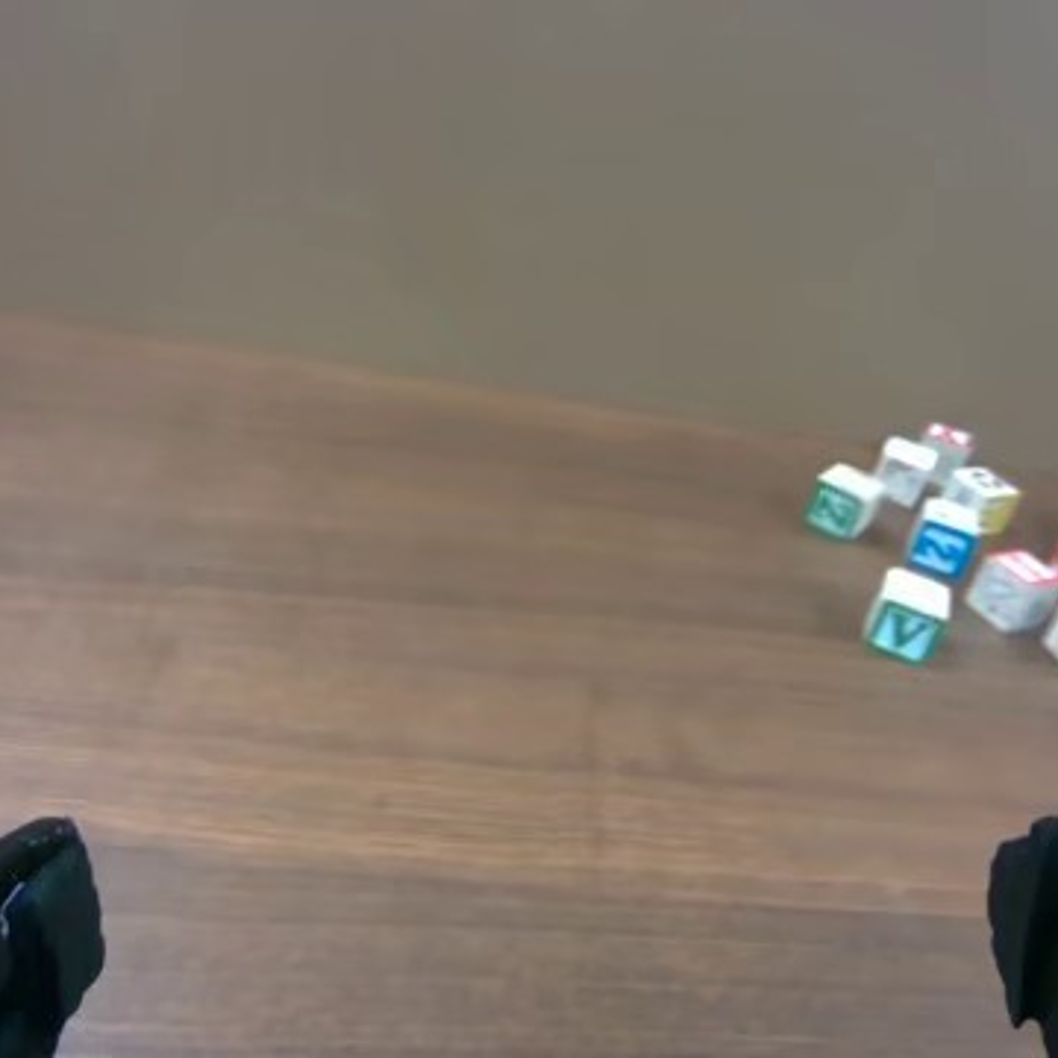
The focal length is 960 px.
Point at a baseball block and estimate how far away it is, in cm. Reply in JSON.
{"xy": [906, 615], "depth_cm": 44.6}
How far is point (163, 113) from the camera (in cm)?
53.3
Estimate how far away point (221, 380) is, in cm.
56.7
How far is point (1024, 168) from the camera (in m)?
0.577
